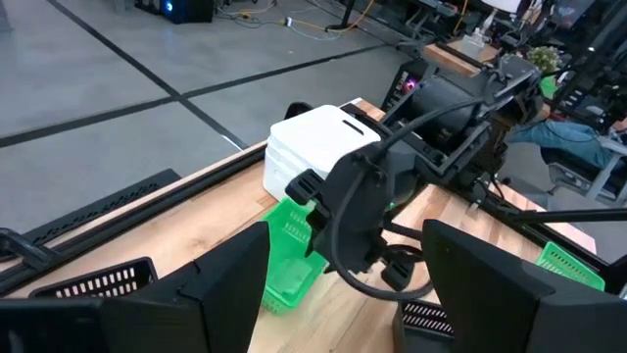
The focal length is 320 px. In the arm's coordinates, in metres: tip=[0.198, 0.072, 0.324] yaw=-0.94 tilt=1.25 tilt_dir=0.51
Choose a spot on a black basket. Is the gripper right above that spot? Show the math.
Black basket: pixel (119, 279)
Where the gripper would land: below the picture
Offset right in the picture ≈ -0.155 m
Offset up in the picture ≈ 0.139 m
Picture right, in the arm's axes = (cos(yaw), sin(yaw)) = (cos(-0.94), sin(-0.94)) = (0.590, -0.808)
Picture up, in the arm's axes = (-sin(yaw), cos(yaw)) = (0.808, 0.590)
Move = offset right * picture right + offset up * picture up = -0.155 * (0.590, -0.808) + 0.139 * (0.808, 0.590) = (0.021, 0.207) m
Goal = tip + move = (0.198, 0.072) + (0.021, 0.207) = (0.219, 0.279) m
Length of the move = sqrt(0.021^2 + 0.207^2) = 0.208 m
Lined up (within 0.02 m)? 0.208 >= 0.02, so no
